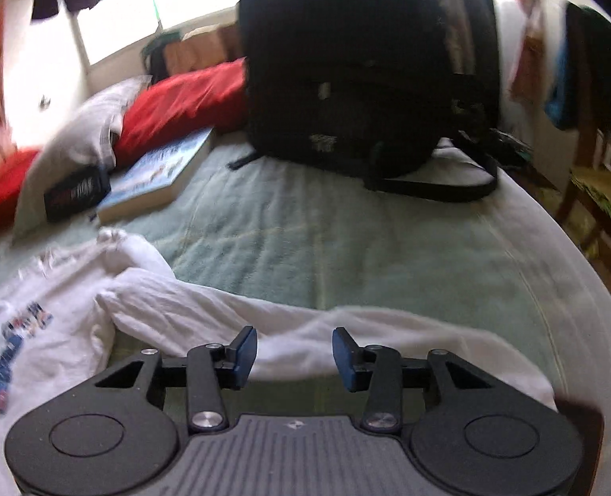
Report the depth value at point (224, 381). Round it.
It's 0.09 m away.
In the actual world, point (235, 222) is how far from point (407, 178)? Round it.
Just about 0.23 m.
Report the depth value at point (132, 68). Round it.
Looks like 1.79 m.
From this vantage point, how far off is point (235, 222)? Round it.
Around 0.35 m.
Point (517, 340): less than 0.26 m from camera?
yes
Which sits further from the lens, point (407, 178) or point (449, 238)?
I think point (407, 178).
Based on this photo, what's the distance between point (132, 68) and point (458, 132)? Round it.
Straight line: 2.52 m.
